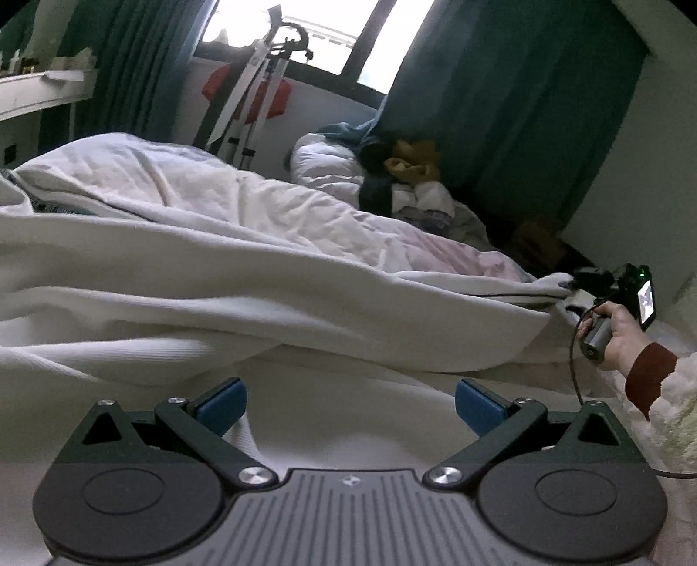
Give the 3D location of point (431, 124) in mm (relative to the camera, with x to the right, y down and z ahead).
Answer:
(367, -805, 1299)

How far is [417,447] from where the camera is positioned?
207 millimetres

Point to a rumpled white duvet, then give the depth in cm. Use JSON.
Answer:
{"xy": [195, 191], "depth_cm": 38.1}

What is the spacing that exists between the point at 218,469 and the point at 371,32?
191.1cm

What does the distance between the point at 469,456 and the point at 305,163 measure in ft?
3.744

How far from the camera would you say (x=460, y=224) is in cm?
109.9

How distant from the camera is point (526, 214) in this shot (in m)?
1.692

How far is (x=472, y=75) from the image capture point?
1.199 m

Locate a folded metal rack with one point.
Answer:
(257,78)

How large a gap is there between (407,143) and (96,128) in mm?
1548

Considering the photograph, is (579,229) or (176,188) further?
(579,229)

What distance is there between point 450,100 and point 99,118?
5.708 ft

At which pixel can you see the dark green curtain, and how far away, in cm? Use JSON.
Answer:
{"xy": [501, 109], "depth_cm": 131.5}

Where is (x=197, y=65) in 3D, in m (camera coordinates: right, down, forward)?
(-0.747, -1.158, 1.167)

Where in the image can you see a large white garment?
(270, 304)

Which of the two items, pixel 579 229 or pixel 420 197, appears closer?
pixel 420 197

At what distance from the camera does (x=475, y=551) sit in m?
0.038

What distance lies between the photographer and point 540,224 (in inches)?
62.99

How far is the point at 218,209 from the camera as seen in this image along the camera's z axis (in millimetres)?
380

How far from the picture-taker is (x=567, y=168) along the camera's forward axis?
1565mm

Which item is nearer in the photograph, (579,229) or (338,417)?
(338,417)
